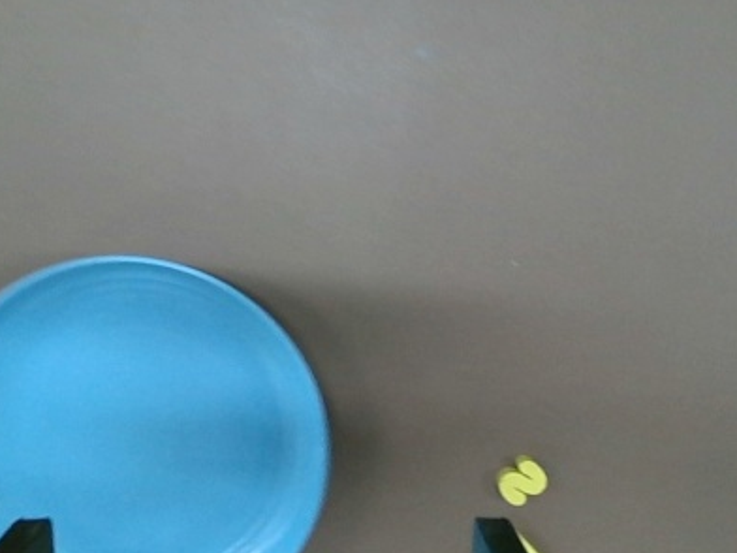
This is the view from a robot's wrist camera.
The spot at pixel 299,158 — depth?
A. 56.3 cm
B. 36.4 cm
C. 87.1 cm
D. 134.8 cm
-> B
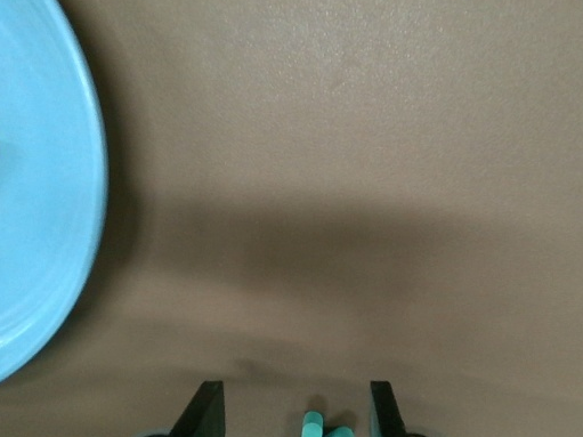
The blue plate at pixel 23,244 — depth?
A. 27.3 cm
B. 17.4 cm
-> B
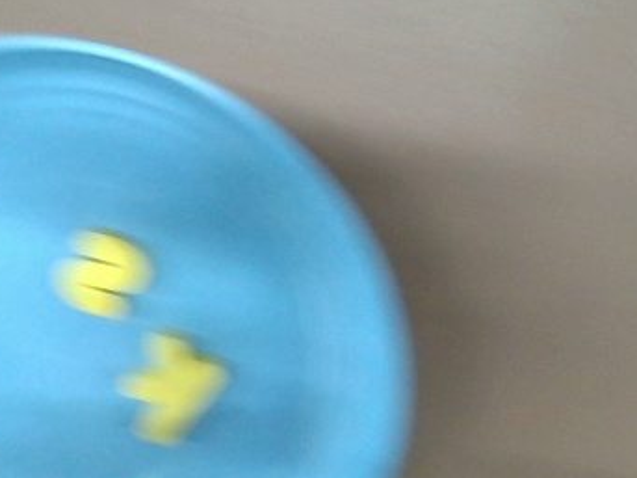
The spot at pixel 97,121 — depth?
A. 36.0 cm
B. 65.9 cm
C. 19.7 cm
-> C
